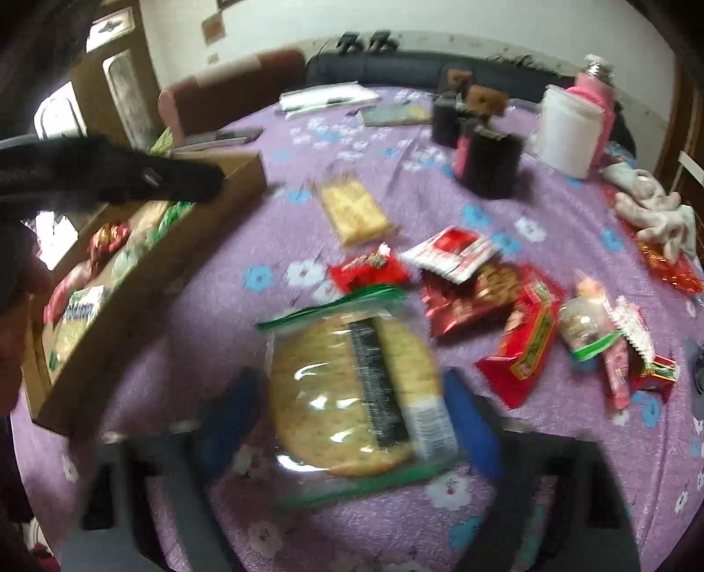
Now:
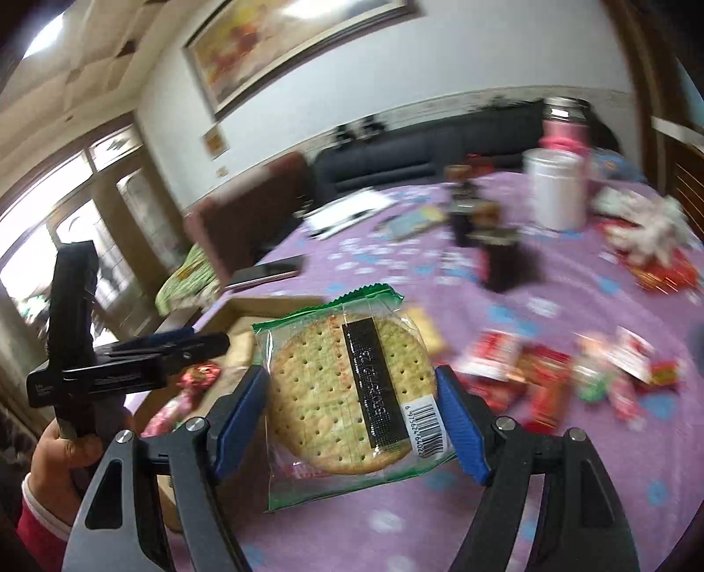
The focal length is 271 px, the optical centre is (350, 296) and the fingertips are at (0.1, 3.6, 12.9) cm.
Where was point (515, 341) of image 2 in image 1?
[488, 246]
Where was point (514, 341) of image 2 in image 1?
[486, 245]
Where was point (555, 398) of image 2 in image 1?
[536, 334]
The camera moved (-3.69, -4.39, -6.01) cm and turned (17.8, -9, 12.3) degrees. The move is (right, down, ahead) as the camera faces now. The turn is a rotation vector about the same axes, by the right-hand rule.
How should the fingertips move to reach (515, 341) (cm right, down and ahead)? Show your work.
In image 1: (488, 246)
Lens distortion: too large to triangulate
Estimated depth ≈ 19.7 cm
Right of the camera ≈ 14.1 cm
Down from the camera ≈ 3.9 cm
From the fingertips = (right, down, depth) − fingertips = (14.1, 3.9, 19.7) − (0.1, 3.6, 12.9) = (14.0, 0.3, 6.8) cm
Between the fingers? no
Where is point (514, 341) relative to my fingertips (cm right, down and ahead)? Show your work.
In image 1: (486, 245)
Lens distortion: too large to triangulate
Estimated depth ≈ 19.8 cm
Right of the camera ≈ 13.9 cm
Down from the camera ≈ 3.9 cm
From the fingertips = (right, down, depth) − fingertips = (13.9, 3.9, 19.8) − (0.1, 3.6, 12.9) = (13.8, 0.3, 6.9) cm
Between the fingers? no
